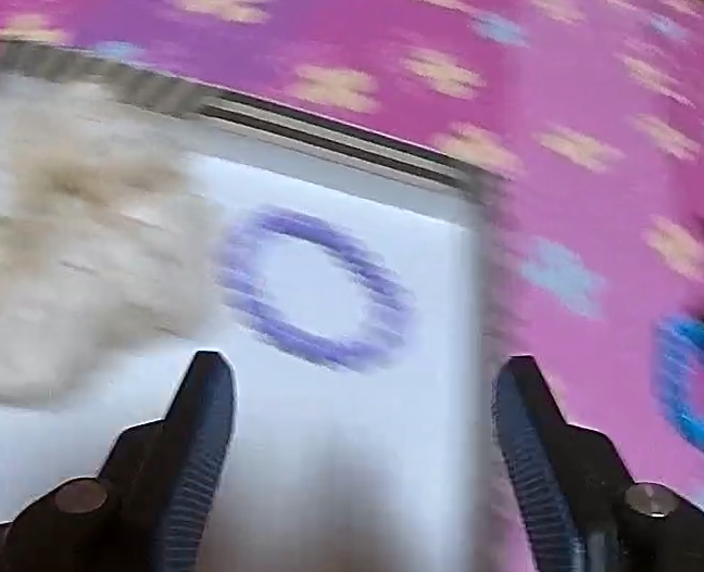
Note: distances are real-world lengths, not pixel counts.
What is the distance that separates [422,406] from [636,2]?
0.476 m

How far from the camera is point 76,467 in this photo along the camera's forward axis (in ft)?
0.637

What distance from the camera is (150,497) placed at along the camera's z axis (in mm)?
85

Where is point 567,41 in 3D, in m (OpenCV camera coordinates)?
(0.155, -0.173, 0.440)

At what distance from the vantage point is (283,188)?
279mm

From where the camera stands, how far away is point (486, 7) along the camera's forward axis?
0.433 m

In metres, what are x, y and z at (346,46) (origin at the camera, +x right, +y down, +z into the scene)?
(-0.004, -0.134, 0.358)

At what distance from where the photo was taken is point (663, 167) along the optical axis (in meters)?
0.386

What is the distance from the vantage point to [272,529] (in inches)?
7.99

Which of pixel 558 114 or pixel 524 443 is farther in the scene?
pixel 558 114

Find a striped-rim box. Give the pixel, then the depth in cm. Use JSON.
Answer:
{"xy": [108, 77], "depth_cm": 24.8}

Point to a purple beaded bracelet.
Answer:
(316,289)

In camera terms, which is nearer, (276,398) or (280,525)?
(280,525)

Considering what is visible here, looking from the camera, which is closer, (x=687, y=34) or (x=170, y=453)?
(x=170, y=453)

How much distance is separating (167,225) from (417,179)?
0.108 metres

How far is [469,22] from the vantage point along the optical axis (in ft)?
1.357

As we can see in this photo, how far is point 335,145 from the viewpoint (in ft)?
0.894

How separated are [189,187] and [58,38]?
0.126 m

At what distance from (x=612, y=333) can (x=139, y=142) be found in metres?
0.221
